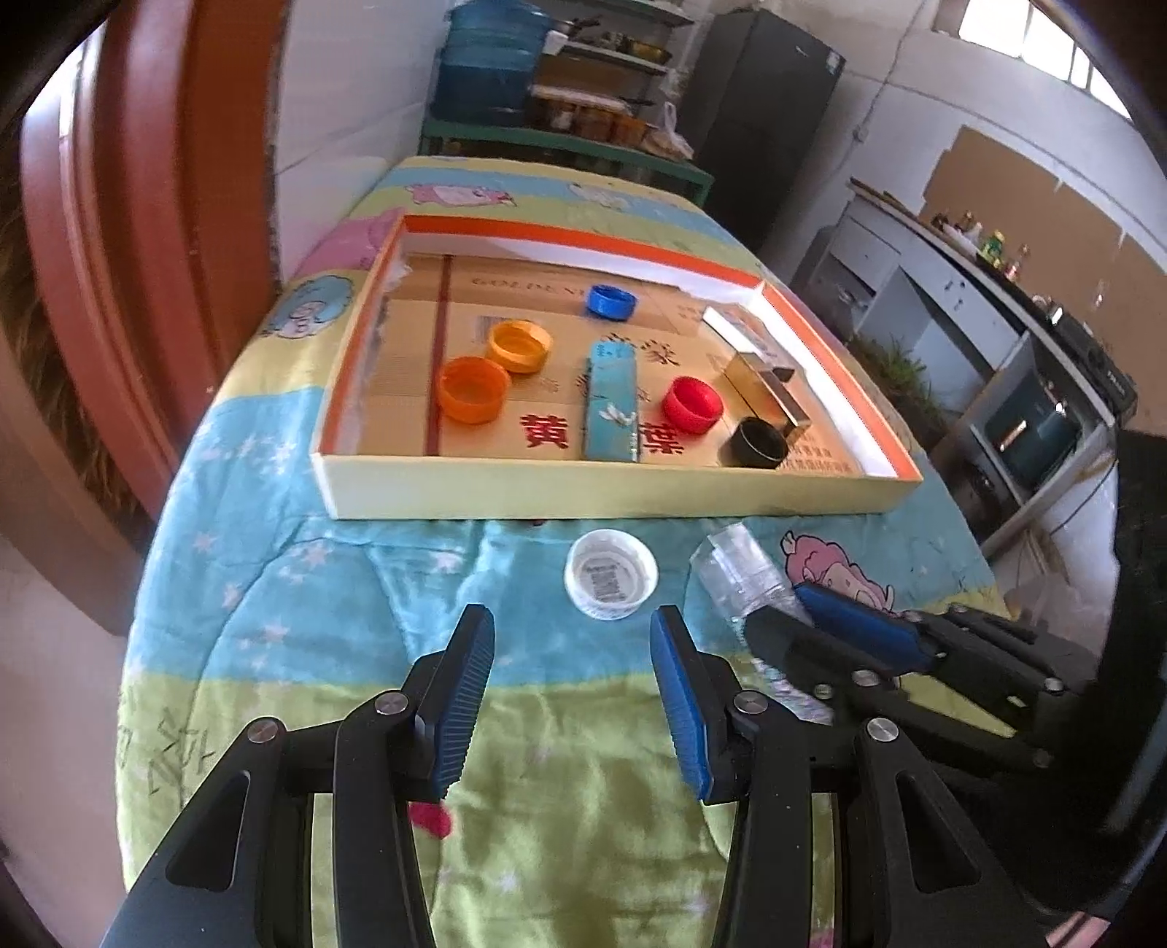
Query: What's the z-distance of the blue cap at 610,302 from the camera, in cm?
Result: 24.9 centimetres
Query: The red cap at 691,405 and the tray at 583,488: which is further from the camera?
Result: The red cap
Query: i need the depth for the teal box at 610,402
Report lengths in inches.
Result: 7.6 inches
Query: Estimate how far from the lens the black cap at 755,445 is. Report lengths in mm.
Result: 225 millimetres
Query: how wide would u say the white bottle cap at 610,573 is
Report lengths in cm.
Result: 3.1 centimetres
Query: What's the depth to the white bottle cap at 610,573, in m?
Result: 0.151 metres
